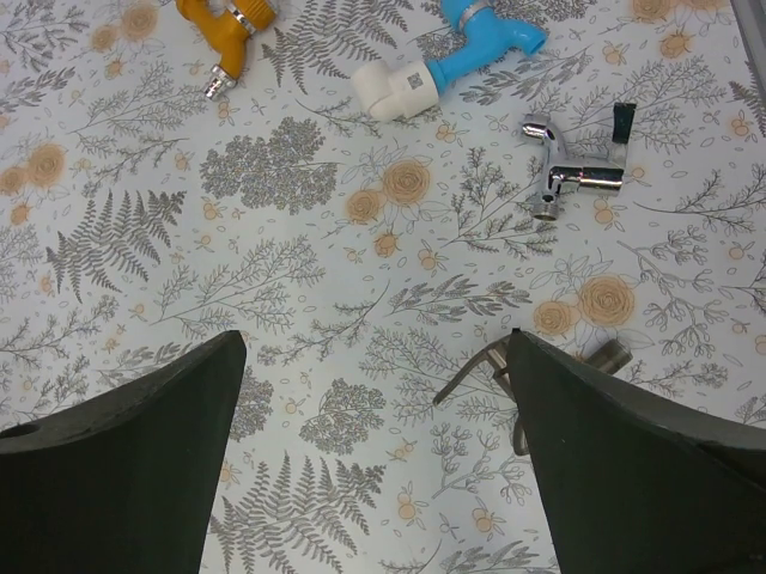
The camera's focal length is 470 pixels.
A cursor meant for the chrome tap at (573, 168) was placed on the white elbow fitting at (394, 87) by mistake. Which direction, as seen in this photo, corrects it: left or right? right
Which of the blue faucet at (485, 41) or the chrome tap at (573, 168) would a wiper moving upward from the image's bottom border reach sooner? the chrome tap
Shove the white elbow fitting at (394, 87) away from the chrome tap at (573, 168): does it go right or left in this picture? left
